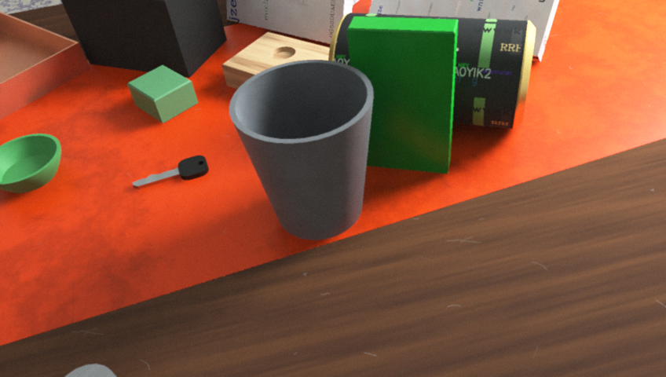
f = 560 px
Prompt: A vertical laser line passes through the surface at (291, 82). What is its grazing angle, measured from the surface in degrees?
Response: 8 degrees

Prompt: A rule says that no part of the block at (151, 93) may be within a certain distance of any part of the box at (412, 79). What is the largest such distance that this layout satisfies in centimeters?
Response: 14.2 cm

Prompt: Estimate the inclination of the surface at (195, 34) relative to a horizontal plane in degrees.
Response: 90 degrees

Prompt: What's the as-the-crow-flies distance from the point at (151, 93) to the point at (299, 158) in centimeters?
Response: 19.1 cm

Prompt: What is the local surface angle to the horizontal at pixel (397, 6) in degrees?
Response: 47 degrees

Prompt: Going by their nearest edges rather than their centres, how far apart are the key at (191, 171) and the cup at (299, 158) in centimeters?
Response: 5.8 cm

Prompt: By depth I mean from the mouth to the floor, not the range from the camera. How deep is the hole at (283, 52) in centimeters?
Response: 0.4 cm

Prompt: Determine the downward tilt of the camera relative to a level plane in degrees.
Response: 43 degrees

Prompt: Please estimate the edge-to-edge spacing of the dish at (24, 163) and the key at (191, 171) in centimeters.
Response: 5.5 cm

